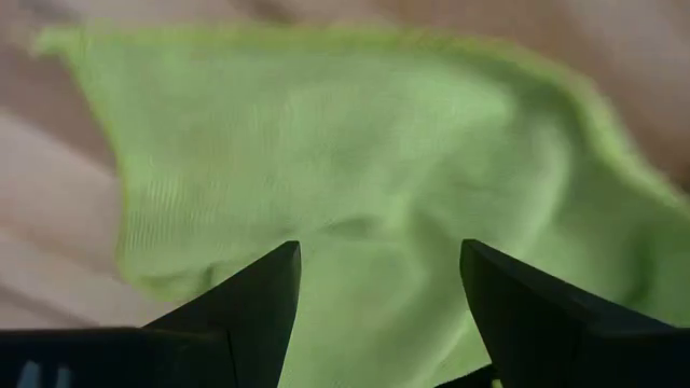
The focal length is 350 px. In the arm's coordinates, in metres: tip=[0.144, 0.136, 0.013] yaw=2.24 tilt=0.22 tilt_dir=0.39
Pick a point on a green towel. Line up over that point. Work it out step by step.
Green towel: at (382, 144)
Spot straight below the gripper: (377, 214)
Error right in the image ≈ 0.000 m
Error up in the image ≈ 0.026 m
Image right, in the arm's axes = (cos(yaw), sin(yaw)) = (cos(2.24), sin(2.24)) = (-0.620, 0.784)
Image up, in the arm's axes = (-sin(yaw), cos(yaw)) = (-0.784, -0.620)
Move = error right × image right + error up × image up = 0.000 × (-0.620, 0.784) + 0.026 × (-0.784, -0.620) = (-0.020, -0.016) m
New position = tip + move = (0.144, 0.136) + (-0.020, -0.016) = (0.124, 0.120) m
Distance to move = √((-0.020)² + (-0.016)²) = 0.026 m
Lined up before the move (within 0.02 m)? 0.026 ≥ 0.02, so no
